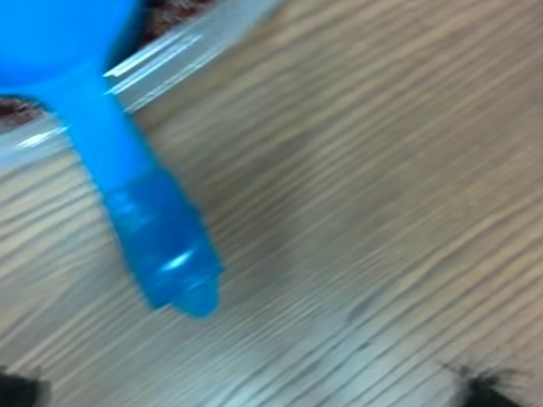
The alignment correction needed for the blue scoop @ (11, 22) in the gripper frame is 9 centimetres to the left and 6 centimetres up.
The camera is separated from the blue scoop @ (11, 22) by 19 centimetres.
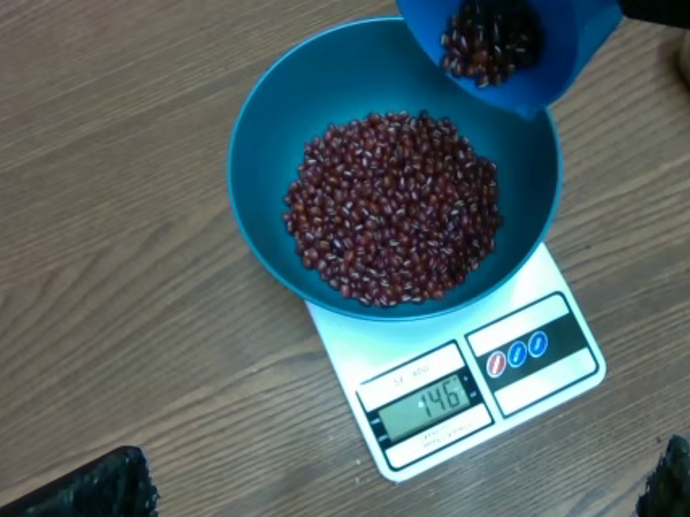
The alignment correction needed for the blue bowl @ (359, 71) in the gripper frame is 3 centimetres to the left and 5 centimetres up.
The camera is separated from the small blue scoop @ (538, 86) by 19 centimetres.
